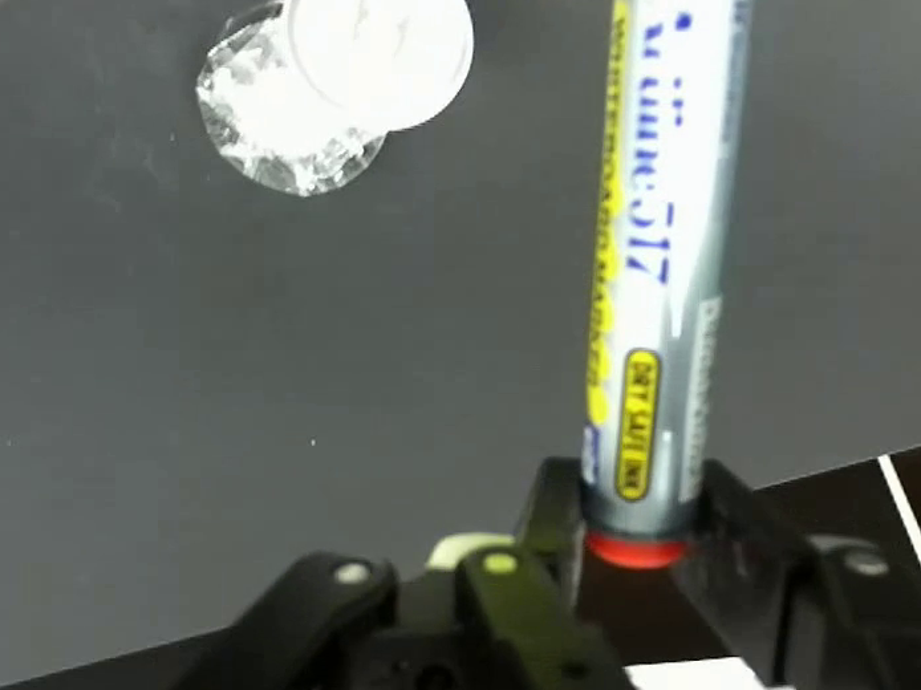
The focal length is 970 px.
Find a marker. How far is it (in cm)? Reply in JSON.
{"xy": [668, 218], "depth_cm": 13.6}
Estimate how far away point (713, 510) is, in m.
0.15
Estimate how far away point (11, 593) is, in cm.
63.4
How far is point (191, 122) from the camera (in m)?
0.40
